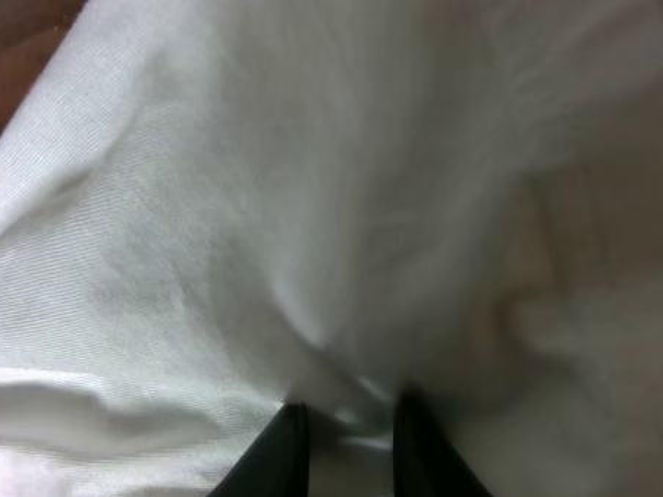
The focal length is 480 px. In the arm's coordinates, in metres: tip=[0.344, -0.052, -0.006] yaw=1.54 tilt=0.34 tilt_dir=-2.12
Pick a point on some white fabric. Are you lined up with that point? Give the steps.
White fabric: at (320, 203)
Going straight down, the gripper lands at: (359, 423)
Offset right in the image ≈ -0.008 m
Offset up in the image ≈ 0.046 m
Image right, in the arm's axes = (cos(yaw), sin(yaw)) = (cos(1.54), sin(1.54)) = (0.031, 1.000)
Image up, in the arm's axes = (-sin(yaw), cos(yaw)) = (-1.000, 0.031)
Move = offset right * image right + offset up * image up = -0.008 * (0.031, 1.000) + 0.046 * (-1.000, 0.031) = (-0.046, -0.007) m
Target = tip + move = (0.344, -0.052) + (-0.046, -0.007) = (0.298, -0.059) m
Length of the move = sqrt((-0.046)^2 + (-0.007)^2) = 0.047 m
Lined up (within 0.02 m)? 0.047 >= 0.02, so no
